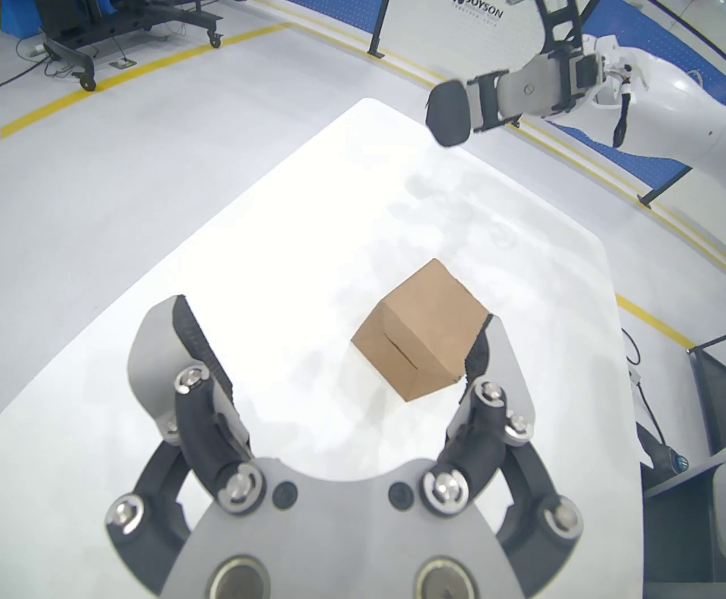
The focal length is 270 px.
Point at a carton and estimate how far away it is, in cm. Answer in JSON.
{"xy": [422, 338], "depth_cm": 20.1}
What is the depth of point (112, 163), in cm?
107.1
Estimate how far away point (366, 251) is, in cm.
34.1
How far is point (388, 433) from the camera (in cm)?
23.9
